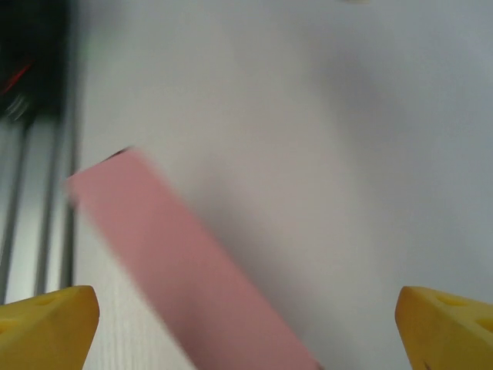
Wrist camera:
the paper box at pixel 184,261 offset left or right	left 3.0 centimeters
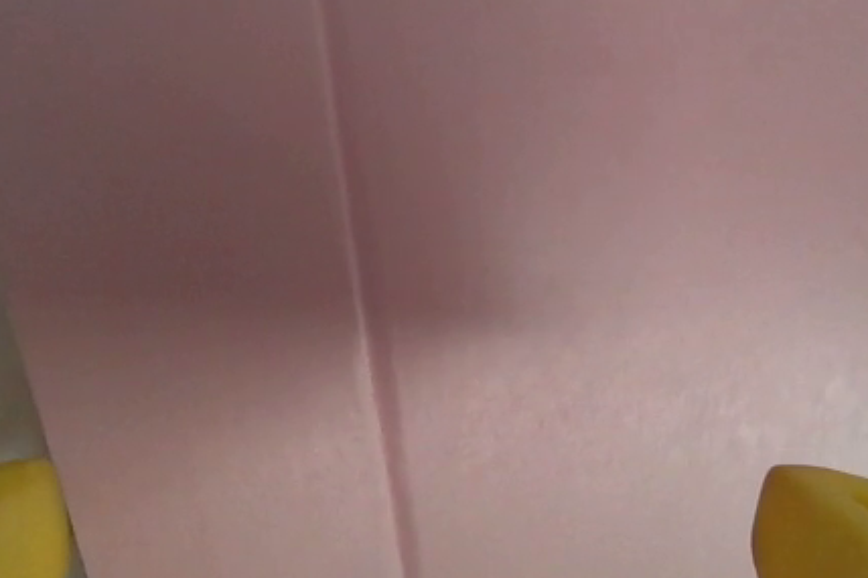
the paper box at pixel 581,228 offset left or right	right 2.3 centimeters
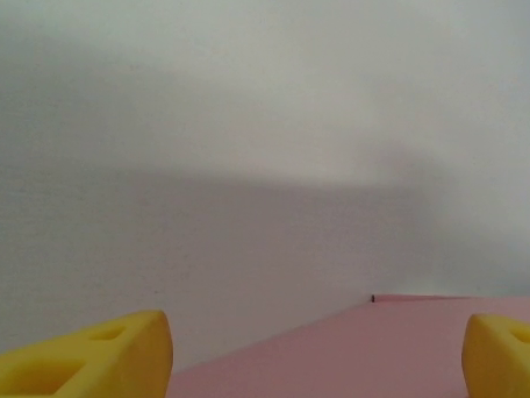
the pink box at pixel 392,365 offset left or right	right 1.7 centimeters
